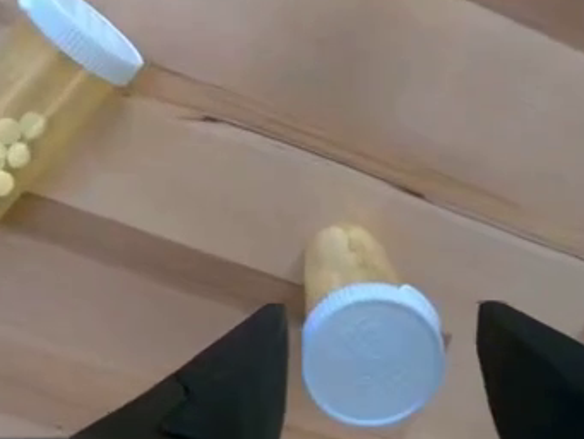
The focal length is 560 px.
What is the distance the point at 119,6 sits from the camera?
14.4cm

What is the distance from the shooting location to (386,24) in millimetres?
145

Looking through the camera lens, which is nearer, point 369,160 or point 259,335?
point 259,335

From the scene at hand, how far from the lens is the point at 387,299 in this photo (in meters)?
0.099

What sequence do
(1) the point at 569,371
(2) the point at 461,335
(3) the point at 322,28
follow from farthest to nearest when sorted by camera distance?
(2) the point at 461,335 > (3) the point at 322,28 > (1) the point at 569,371

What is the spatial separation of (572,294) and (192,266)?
0.115 meters

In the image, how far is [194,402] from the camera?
0.067 m

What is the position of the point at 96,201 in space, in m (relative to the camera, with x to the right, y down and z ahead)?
(-0.053, -0.005, 0.156)

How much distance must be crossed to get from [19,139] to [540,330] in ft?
0.437

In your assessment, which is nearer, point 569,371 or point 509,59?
point 569,371

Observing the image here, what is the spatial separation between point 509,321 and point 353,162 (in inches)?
2.90

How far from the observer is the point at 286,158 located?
6.05 inches

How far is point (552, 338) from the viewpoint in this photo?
8.3 centimetres

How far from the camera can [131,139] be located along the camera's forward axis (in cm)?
15.2

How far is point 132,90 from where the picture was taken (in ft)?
0.490

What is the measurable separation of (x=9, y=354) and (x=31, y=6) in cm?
10.0

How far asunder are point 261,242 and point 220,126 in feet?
0.113

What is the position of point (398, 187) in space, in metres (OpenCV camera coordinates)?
(0.030, -0.009, 0.156)

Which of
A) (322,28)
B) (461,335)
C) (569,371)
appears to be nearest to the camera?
(569,371)

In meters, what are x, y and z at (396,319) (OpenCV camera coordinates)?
(0.019, 0.018, 0.099)

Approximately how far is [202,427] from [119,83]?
97 mm

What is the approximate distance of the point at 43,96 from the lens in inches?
5.82

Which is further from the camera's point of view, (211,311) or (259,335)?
(211,311)
